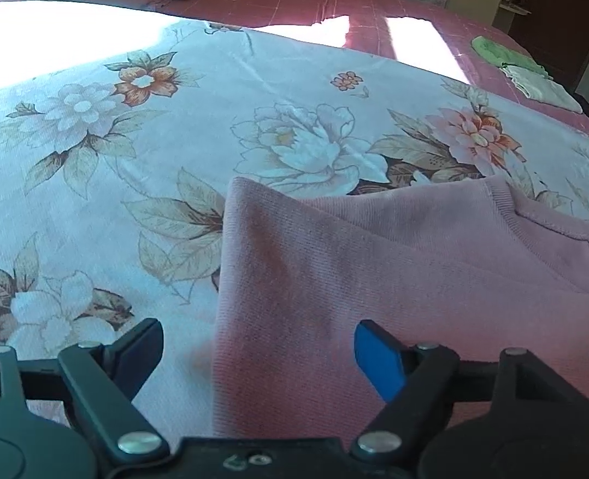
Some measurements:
Query: Give the depth of the floral sheet seen at (80, 187) relative to the camera.
Result: 214 millimetres
Query: Give the depth of the surface at (551, 350) relative to the camera.
Result: 188 millimetres
Query: Give the depth of the surface at (173, 10) relative to the camera.
Result: 1225 millimetres
Query: Give the depth of the surface at (296, 214) relative to the camera.
Result: 211 millimetres
Query: Give the depth of the surface at (465, 101) relative to the camera.
Result: 361 millimetres
Query: Give the depth of the surface at (41, 227) relative to the camera.
Result: 192 millimetres
